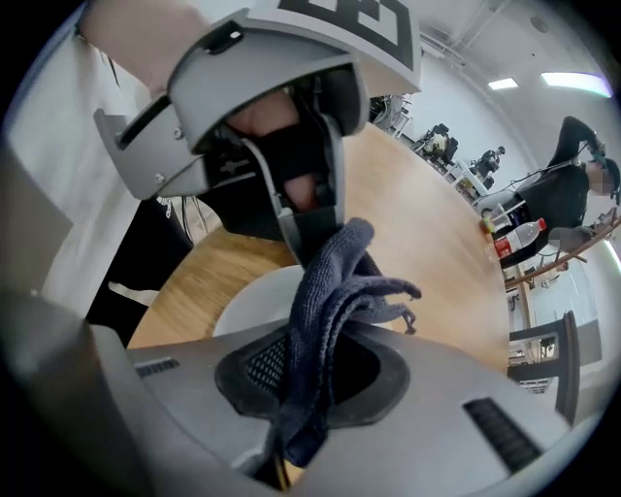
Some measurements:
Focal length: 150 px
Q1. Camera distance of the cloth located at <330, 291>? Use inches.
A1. 3.2 inches

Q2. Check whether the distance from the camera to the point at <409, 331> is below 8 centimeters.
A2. No

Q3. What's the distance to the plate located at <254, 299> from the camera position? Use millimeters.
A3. 107 millimeters

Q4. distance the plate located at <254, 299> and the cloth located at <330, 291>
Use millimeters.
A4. 64 millimeters

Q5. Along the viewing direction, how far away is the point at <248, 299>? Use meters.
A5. 0.106 meters

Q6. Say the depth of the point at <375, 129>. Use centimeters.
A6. 42.0 centimeters

